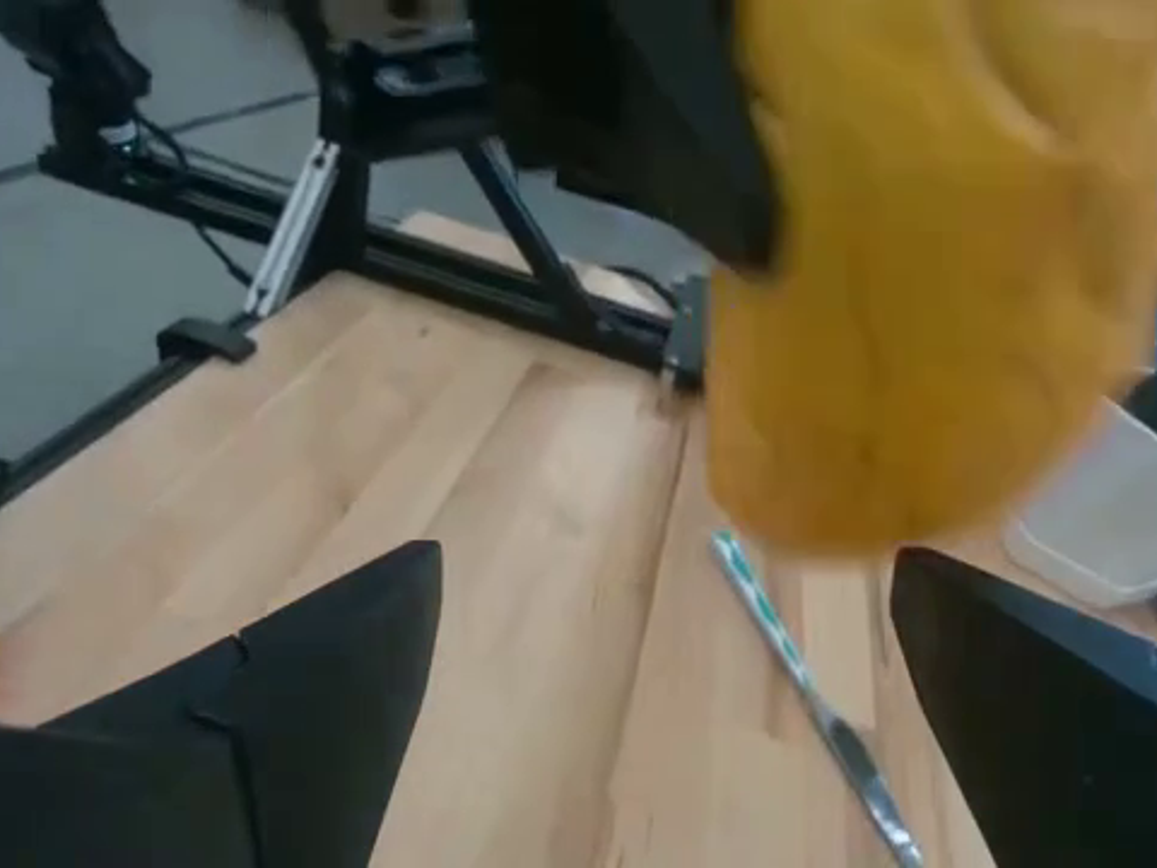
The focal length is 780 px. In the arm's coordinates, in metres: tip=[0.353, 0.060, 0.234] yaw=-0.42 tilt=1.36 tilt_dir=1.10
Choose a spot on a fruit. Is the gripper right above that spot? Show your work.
Fruit: pixel (953, 268)
Spot straight below the gripper: (684, 570)
Gap right in the picture ≈ 0.015 m
Gap up in the picture ≈ 0.000 m
Picture right, in the arm's axes = (cos(yaw), sin(yaw)) = (cos(-0.42), sin(-0.42)) = (0.913, -0.408)
Picture up, in the arm's axes = (-sin(yaw), cos(yaw)) = (0.408, 0.913)
Move = gap right × picture right + gap up × picture up = 0.015 × (0.913, -0.408) + 0.000 × (0.408, 0.913) = (0.014, -0.006) m
Target = tip + move = (0.353, 0.060) + (0.014, -0.006) = (0.367, 0.054) m
Length of the move = √(0.014² + (-0.006)²) = 0.015 m
Lined up (within 0.02 m)? 0.015 < 0.02, so yes
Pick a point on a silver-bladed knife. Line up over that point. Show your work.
Silver-bladed knife: pixel (808, 702)
Spot straight below the gripper: (684, 570)
Gap right in the picture ≈ 0.162 m
Gap up in the picture ≈ 0.193 m (measured in the arm's xy plane; from this camera angle, the point appears below the landing spot)
Picture right, in the arm's axes = (cos(yaw), sin(yaw)) = (cos(-0.42), sin(-0.42)) = (0.913, -0.408)
Picture up, in the arm's axes = (-sin(yaw), cos(yaw)) = (0.408, 0.913)
Move = gap right × picture right + gap up × picture up = 0.162 × (0.913, -0.408) + 0.193 × (0.408, 0.913) = (0.227, 0.110) m
Target = tip + move = (0.353, 0.060) + (0.227, 0.110) = (0.580, 0.170) m
Length of the move = √(0.227² + 0.110²) = 0.252 m
Already lined up (within 0.02 m)? 0.252 ≥ 0.02, so no
